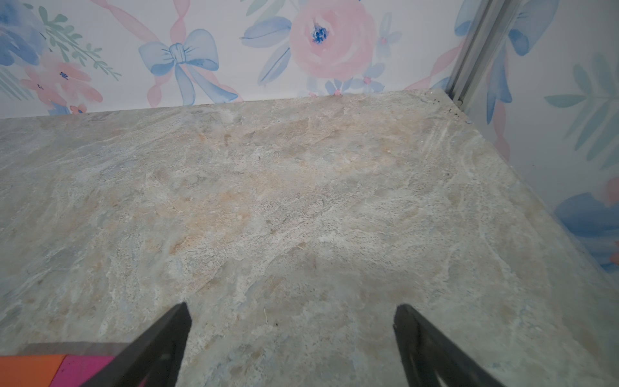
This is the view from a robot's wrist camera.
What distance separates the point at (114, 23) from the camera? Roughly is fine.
360 mm from the camera.

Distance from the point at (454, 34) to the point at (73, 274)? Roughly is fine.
Roughly 588 mm in a straight line.

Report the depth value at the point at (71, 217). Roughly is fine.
Approximately 269 mm.

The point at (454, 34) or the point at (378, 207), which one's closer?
The point at (378, 207), it seems.

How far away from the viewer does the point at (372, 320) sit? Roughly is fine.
It's about 178 mm away.

